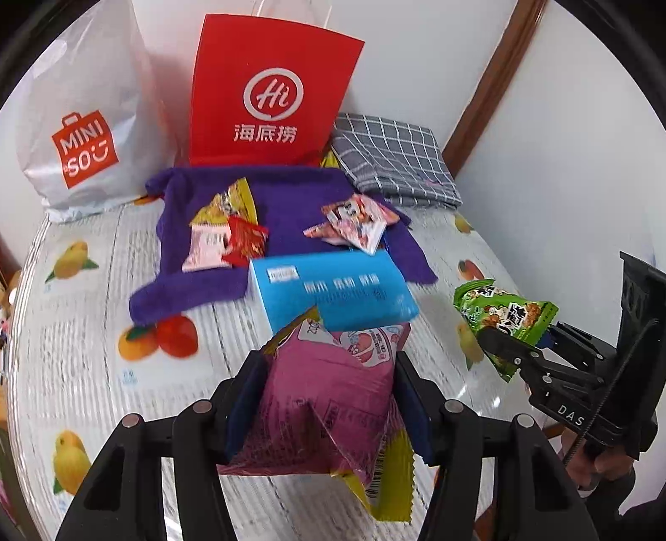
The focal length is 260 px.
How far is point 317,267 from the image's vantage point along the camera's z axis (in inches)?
9.46

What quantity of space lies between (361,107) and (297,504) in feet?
2.171

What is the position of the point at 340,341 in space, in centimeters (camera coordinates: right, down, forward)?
(0.3, 3.1, 11.0)

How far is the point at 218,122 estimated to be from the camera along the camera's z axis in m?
0.295

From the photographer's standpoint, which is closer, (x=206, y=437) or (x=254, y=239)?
(x=206, y=437)

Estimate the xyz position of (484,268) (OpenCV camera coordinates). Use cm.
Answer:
(31.3, -0.9, 47.0)

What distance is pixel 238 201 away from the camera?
0.284m

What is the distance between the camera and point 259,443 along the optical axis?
0.079 m

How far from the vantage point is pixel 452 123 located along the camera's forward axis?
0.618 meters

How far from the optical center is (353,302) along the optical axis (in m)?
0.228

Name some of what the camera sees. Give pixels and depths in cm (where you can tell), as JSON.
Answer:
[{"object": "folded grey checked cloth", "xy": [390, 166], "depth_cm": 46.6}, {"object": "desk", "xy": [79, 355]}, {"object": "blue rectangular tissue pack", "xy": [331, 294], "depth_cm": 22.5}, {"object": "purple towel", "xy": [285, 209], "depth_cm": 37.2}, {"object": "crinkled pink-and-yellow foil snack packet", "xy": [327, 401], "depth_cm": 8.9}, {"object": "red paper bag", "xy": [268, 95], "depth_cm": 29.2}]

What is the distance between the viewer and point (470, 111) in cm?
57.0

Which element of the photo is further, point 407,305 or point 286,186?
point 286,186

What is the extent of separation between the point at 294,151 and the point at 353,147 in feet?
0.365

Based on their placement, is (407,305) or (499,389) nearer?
(407,305)

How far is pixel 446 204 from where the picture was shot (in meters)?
0.554

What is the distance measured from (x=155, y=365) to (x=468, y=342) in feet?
1.243

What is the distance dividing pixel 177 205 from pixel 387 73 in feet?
1.636
